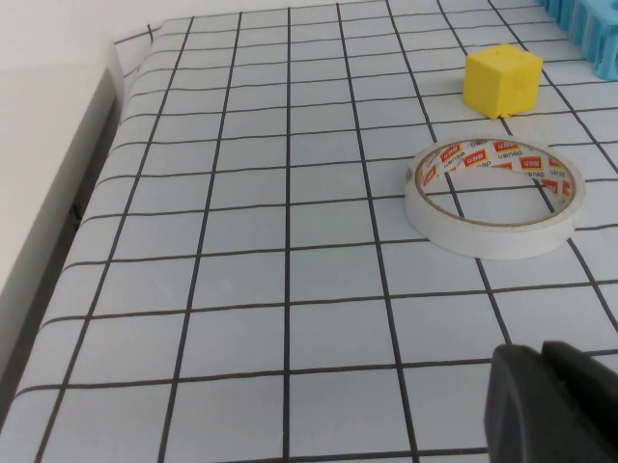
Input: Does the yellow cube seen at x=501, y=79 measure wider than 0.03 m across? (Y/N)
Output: Y
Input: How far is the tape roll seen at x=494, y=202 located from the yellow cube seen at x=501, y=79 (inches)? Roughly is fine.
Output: 4 in
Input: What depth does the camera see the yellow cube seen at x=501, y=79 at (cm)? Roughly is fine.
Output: 41 cm
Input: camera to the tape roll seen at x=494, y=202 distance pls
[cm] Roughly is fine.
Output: 36 cm
